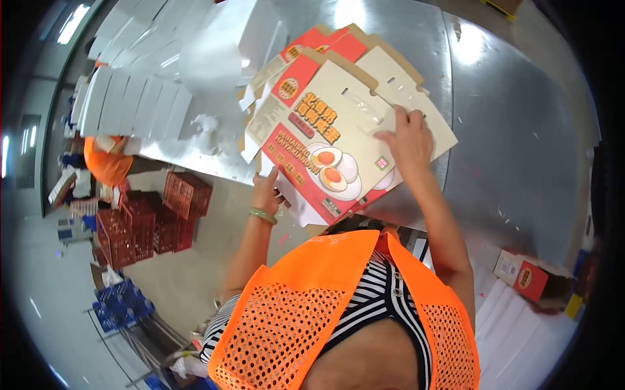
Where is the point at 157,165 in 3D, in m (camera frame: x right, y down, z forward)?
(-1.504, -0.280, 1.688)

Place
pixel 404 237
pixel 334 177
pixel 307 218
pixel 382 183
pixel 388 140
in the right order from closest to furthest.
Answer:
pixel 388 140
pixel 382 183
pixel 334 177
pixel 307 218
pixel 404 237

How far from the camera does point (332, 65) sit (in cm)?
39.8

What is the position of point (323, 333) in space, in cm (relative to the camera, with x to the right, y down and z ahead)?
(2.2, 14.1, 16.2)

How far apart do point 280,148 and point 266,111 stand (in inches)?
4.49

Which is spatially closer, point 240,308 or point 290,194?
point 240,308

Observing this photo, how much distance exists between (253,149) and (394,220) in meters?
0.452

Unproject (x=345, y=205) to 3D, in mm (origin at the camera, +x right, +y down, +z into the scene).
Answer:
(104, 31, 458)

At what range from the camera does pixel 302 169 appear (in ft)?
1.606

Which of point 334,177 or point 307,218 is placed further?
point 307,218

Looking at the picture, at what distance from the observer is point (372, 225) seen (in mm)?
1080

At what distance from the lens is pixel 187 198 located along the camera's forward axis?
4.942ft

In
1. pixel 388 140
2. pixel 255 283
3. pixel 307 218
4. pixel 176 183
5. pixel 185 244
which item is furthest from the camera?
pixel 185 244

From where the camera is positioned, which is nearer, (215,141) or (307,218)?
(307,218)

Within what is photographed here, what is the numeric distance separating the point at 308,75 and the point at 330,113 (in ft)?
0.391

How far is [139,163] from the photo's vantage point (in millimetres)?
1520

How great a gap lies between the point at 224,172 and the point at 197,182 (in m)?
1.124

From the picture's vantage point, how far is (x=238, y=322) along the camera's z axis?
0.163m

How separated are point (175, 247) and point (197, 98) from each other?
1512 mm

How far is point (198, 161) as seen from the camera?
770 millimetres

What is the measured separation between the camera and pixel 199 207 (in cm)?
164.0

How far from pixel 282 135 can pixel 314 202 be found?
0.619 feet

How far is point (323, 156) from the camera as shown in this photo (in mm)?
458
